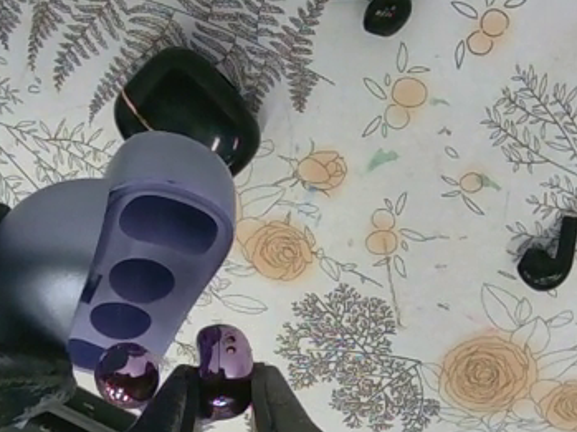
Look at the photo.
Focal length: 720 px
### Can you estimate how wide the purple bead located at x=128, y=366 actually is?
The real width of the purple bead located at x=128, y=366 is roughly 1.2 cm.

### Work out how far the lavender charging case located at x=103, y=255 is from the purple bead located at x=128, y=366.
The segment joining the lavender charging case located at x=103, y=255 and the purple bead located at x=128, y=366 has a length of 2.2 cm.

